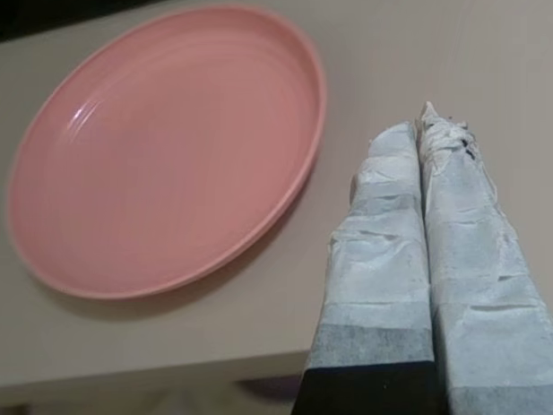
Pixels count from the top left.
Please compute the straight-line distance between the plate located at 167,148 and point 86,287. [meters] Answer: About 0.097 m
Tell me how far into the scene the plate located at 167,148 sits, measured from the camera. [meters] Answer: About 0.369 m
Could you estimate how far point 283,86 is from the camera? [meters] Answer: About 0.351 m
Please tell me the depth of point 133,211 as seen from the camera. [meters] Answer: About 0.356 m
the depth at point 273,234? [meters] Answer: About 0.311 m
What's the camera's distance to point 86,287? [meters] Answer: About 0.317 m
